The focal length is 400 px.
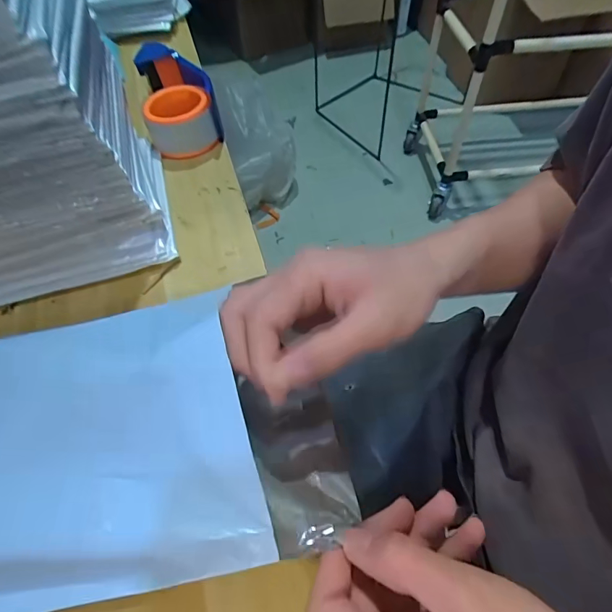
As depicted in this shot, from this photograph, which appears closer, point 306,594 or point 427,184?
point 306,594

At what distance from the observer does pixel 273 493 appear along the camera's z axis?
0.731 feet

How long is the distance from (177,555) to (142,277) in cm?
23.0

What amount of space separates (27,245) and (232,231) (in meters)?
0.171

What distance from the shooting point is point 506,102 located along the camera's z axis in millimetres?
1643

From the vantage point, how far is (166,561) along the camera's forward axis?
19.5 centimetres

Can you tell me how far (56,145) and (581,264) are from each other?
1.222 feet

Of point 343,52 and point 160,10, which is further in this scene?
point 343,52

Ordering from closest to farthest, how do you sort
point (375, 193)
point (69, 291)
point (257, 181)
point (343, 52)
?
1. point (69, 291)
2. point (257, 181)
3. point (375, 193)
4. point (343, 52)

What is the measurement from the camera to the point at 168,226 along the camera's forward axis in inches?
14.90

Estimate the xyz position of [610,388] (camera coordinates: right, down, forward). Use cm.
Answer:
(18.9, 5.1, 25.1)

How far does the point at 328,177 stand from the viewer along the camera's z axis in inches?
62.39

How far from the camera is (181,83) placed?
46.7 centimetres

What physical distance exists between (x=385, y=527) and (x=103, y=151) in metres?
0.311

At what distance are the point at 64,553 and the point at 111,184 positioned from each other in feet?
0.833

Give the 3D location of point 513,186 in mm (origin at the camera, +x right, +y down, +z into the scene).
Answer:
(757, -436, 1472)

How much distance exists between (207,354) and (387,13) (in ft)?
9.349

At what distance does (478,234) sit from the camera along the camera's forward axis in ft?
0.917

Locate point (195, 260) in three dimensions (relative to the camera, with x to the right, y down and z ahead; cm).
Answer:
(-10.0, -4.2, 36.7)

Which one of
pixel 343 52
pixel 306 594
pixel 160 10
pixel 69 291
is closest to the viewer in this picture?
pixel 306 594

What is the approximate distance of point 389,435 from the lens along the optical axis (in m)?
0.391

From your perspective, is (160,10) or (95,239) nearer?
(95,239)

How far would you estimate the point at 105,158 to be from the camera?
0.999 ft
